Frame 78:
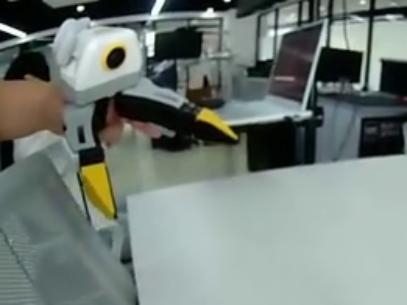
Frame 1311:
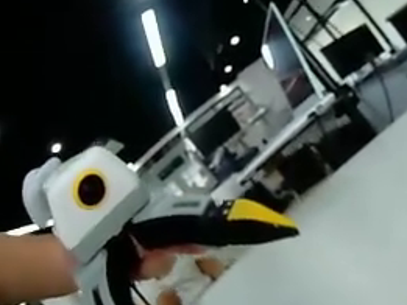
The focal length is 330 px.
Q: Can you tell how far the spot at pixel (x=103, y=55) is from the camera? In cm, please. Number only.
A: 300.2
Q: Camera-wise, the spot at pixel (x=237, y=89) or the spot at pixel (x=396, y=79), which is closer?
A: spot at pixel (x=396, y=79)
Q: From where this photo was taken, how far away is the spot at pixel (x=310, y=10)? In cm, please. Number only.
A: 388.1
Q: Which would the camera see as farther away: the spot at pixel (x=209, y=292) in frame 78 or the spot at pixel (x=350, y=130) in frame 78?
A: spot at pixel (x=350, y=130) in frame 78
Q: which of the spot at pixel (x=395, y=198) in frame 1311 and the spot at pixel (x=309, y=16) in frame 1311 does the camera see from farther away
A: spot at pixel (x=309, y=16) in frame 1311
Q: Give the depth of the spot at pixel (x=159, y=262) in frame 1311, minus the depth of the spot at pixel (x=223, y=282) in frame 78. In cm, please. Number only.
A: -6.7
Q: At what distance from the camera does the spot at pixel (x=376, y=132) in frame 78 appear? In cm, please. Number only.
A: 191.9
